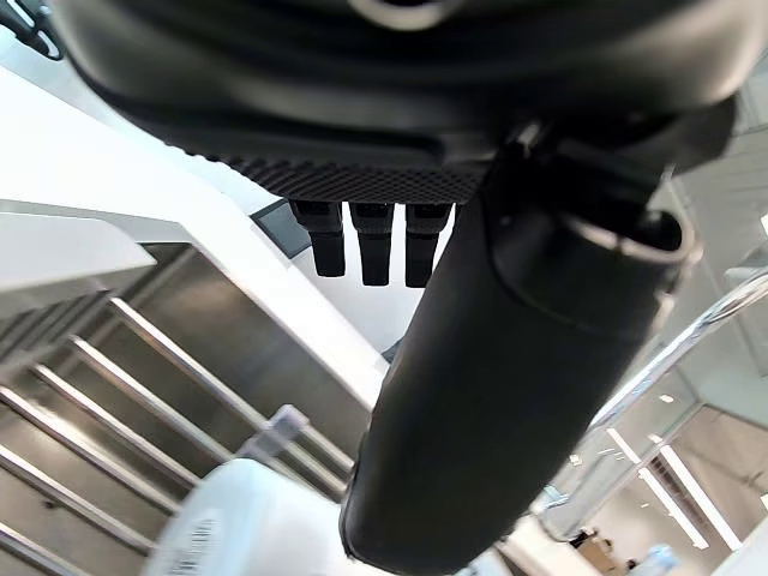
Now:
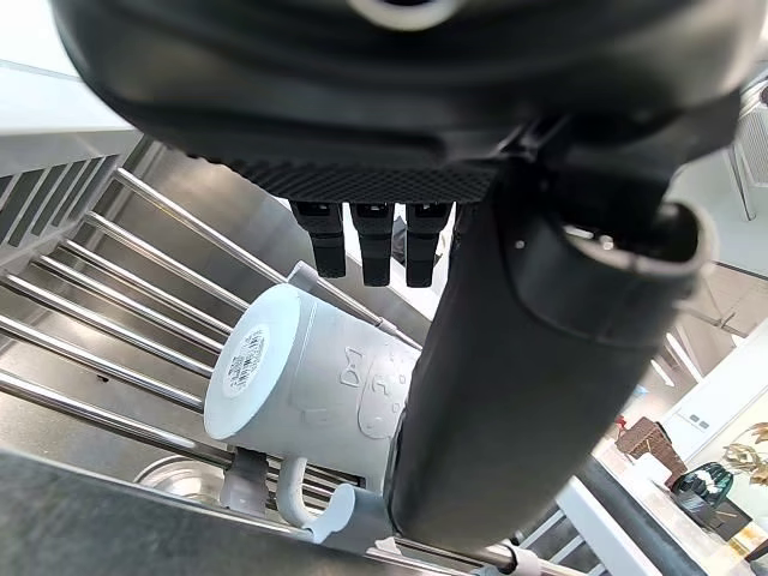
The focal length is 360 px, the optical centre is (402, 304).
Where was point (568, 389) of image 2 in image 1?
on the gripper
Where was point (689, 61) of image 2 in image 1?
on the gripper
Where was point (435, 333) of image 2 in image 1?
on the gripper
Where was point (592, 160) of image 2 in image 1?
on the gripper
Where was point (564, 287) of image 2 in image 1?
on the gripper
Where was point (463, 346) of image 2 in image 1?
on the gripper
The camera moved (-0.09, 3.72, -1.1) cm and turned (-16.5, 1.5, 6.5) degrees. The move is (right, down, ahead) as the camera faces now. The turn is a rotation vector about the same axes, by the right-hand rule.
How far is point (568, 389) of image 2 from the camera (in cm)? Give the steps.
Same point in image 1: it moves with the camera, so can't triangulate
Depth ≈ 5.8 cm
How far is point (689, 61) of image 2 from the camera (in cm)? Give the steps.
Same point in image 1: it moves with the camera, so can't triangulate
Depth ≈ 4.0 cm
